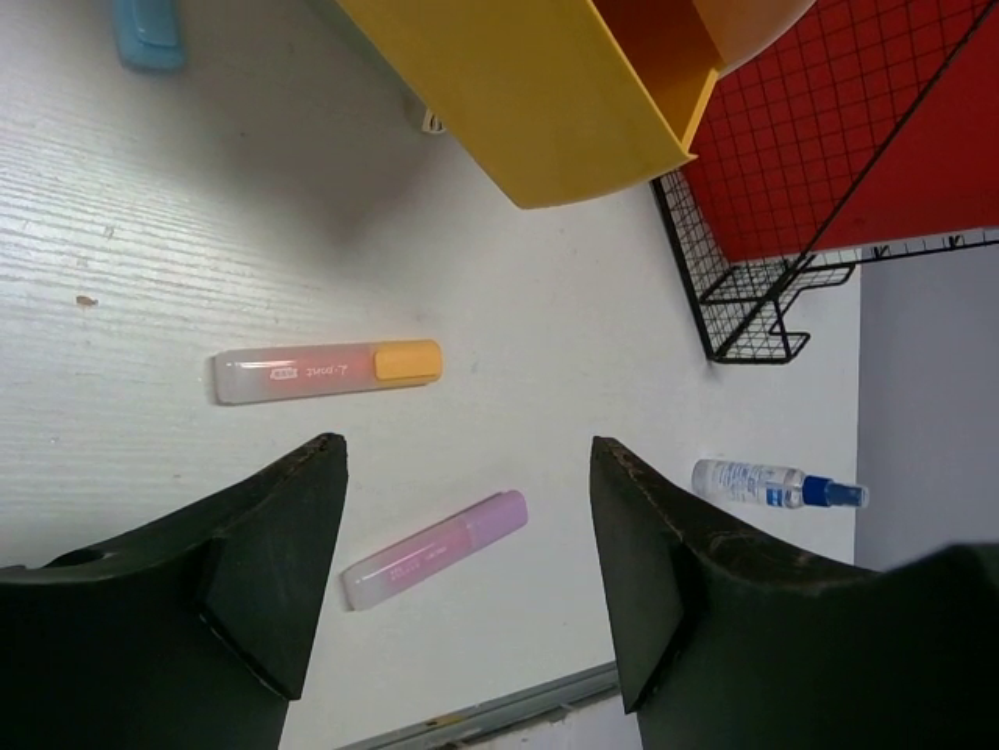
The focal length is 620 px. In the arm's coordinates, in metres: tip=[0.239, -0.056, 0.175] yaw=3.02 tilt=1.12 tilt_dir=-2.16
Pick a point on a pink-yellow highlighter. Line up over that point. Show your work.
Pink-yellow highlighter: pixel (422, 555)
Going straight down, the gripper lands at: (225, 430)
Offset right in the picture ≈ 0.100 m
Offset up in the picture ≈ -0.068 m
Picture right, in the arm's axes = (cos(yaw), sin(yaw)) = (cos(3.02), sin(3.02)) = (-0.993, 0.121)
Picture up, in the arm's axes = (-sin(yaw), cos(yaw)) = (-0.121, -0.993)
Move = offset right × picture right + offset up × picture up = 0.100 × (-0.993, 0.121) + (-0.068) × (-0.121, -0.993) = (-0.091, 0.080) m
New position = tip + move = (0.239, -0.056) + (-0.091, 0.080) = (0.148, 0.024) m
Distance to move = √((-0.091)² + 0.080²) = 0.121 m
Already lined up (within 0.02 m)? 0.121 ≥ 0.02, so no
